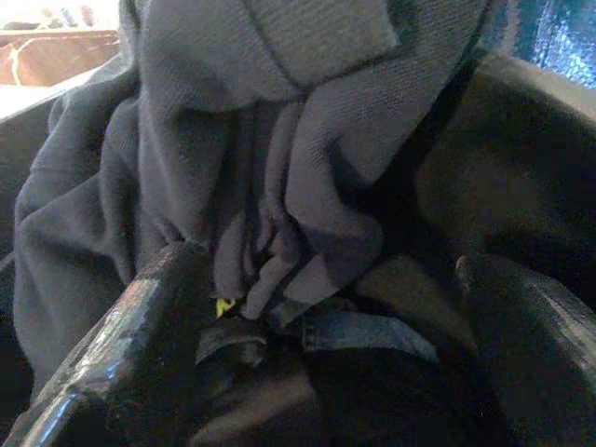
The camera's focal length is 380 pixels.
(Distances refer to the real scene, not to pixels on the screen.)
> Distance, the spot at pixel (529, 115) to the spot at pixel (582, 117)?
1.3 cm
> How far into the scene is the spot at pixel (300, 280), counting from the camera?
17.0 cm
> The spot at pixel (272, 424) — depth?
17.1 cm
> How far is the spot at pixel (582, 117) from where the picture was taken?
8.7 cm
> Give me the range from the camera to the spot at pixel (128, 250).
13.5 cm
